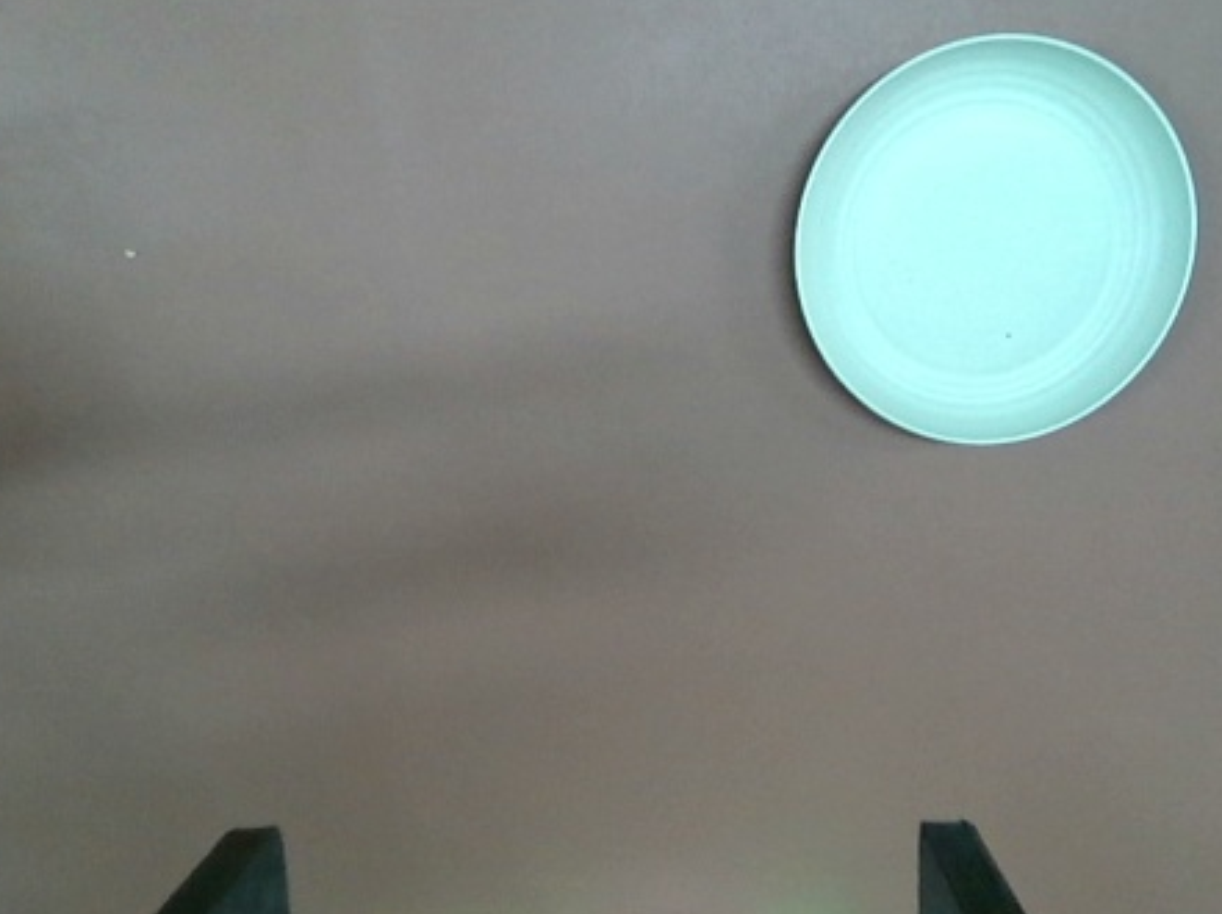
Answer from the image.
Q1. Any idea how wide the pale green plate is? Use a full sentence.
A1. The breadth of the pale green plate is about 0.221 m.

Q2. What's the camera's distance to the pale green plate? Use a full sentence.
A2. The z-distance from the camera to the pale green plate is 0.606 m.

